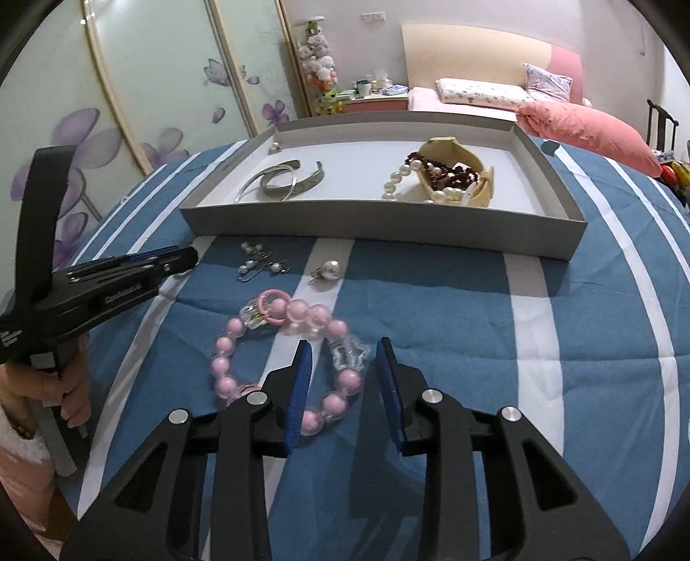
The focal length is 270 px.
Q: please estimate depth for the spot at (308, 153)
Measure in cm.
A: 29.9 cm
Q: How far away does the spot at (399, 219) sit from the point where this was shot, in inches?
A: 6.2 in
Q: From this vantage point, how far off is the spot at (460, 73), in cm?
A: 135.4 cm
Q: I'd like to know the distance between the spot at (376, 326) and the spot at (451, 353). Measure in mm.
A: 41 mm
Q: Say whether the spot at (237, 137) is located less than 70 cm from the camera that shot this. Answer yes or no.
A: No
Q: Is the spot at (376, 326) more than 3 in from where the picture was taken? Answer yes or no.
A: Yes
